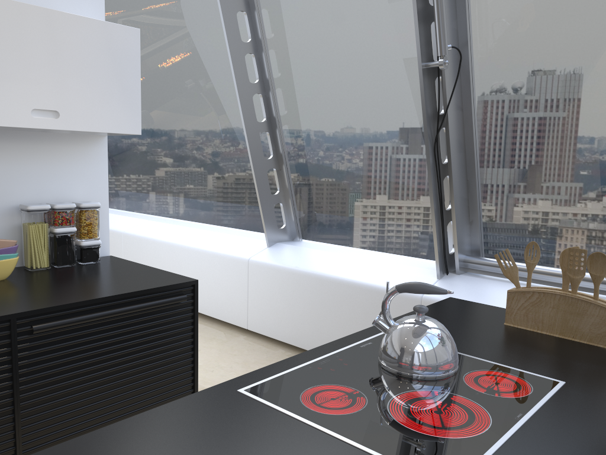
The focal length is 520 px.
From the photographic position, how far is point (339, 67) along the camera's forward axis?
141 inches

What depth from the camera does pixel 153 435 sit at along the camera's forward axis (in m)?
1.06

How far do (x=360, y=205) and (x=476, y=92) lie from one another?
1217mm

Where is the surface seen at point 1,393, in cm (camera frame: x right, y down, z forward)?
(-106, 58, 184)

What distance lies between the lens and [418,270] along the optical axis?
3.43 metres

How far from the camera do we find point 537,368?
1.46 meters

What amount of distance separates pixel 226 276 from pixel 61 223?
1.91 meters

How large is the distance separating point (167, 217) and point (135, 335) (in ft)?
12.2

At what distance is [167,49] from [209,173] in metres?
1.17

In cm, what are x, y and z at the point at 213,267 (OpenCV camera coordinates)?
(-76, 34, 445)

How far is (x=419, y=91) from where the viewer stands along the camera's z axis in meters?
3.25

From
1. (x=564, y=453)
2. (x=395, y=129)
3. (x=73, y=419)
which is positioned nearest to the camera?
(x=564, y=453)

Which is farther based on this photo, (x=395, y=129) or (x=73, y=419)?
(x=395, y=129)

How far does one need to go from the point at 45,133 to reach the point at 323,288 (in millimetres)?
1969

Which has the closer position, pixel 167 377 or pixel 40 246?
pixel 167 377

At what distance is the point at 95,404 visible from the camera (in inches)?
83.0

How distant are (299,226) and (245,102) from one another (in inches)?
43.7

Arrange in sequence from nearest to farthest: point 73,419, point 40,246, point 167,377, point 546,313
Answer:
point 546,313 < point 73,419 < point 167,377 < point 40,246

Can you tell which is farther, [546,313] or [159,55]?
[159,55]

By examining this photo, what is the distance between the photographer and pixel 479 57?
2.93m

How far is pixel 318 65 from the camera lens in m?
3.68

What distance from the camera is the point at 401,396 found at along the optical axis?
1.26 m

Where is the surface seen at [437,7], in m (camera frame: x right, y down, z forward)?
(0.69, -1.13, 2.69)
